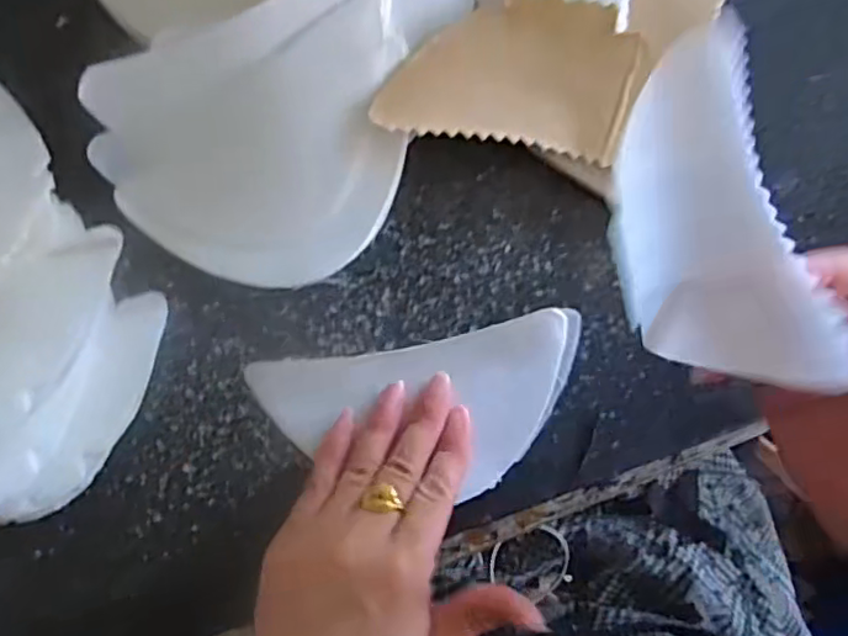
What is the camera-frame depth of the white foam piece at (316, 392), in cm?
33.3
